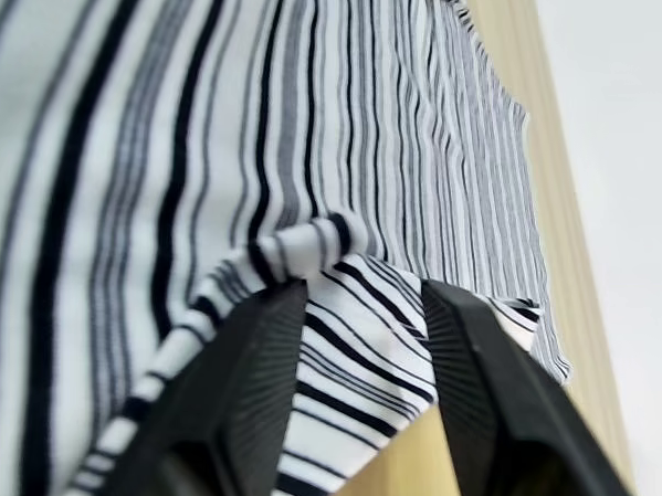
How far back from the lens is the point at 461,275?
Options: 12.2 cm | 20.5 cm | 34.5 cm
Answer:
20.5 cm
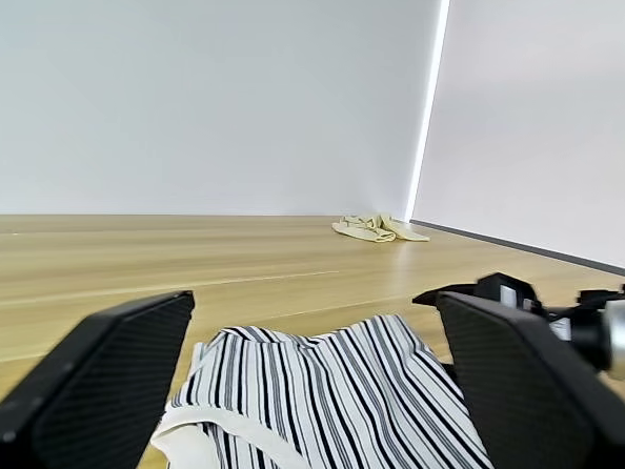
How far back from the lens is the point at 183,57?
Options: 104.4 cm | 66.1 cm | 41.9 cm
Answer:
66.1 cm
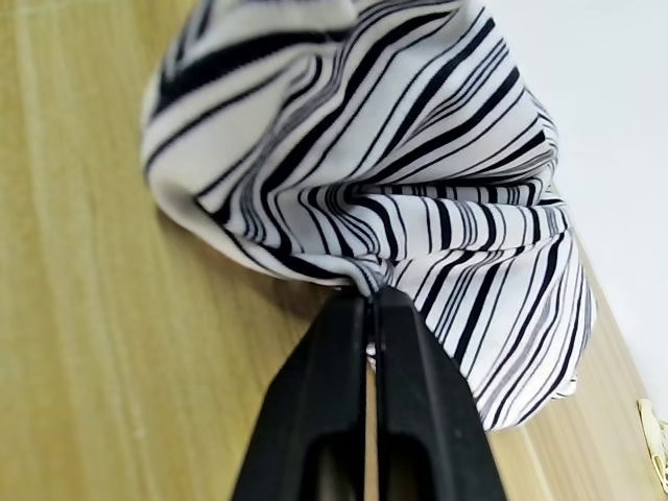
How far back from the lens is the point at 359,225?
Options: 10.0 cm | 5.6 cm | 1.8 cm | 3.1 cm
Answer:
10.0 cm
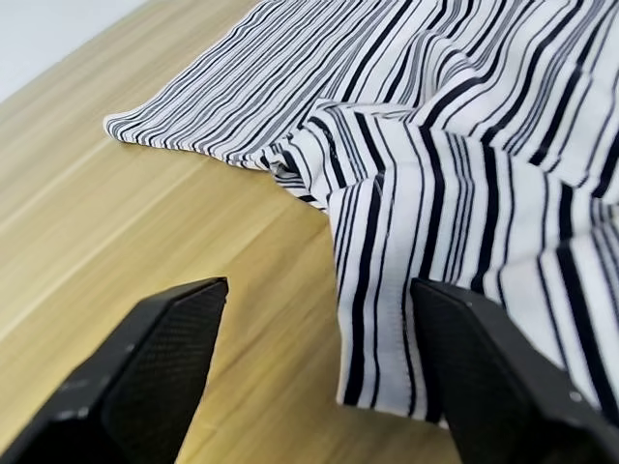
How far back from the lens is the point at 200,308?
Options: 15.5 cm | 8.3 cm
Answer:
8.3 cm
